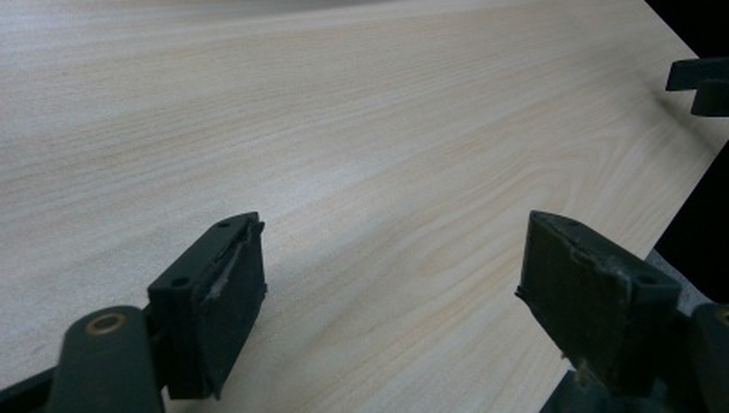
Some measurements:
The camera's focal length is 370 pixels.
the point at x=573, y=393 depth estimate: 0.150 m.
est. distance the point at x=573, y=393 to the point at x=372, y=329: 0.091 m.
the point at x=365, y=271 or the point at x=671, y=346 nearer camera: The point at x=671, y=346.
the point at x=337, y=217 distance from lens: 0.143 m.
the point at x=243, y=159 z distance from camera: 0.137 m.
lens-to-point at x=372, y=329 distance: 0.129 m.
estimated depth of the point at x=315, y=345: 0.119 m.
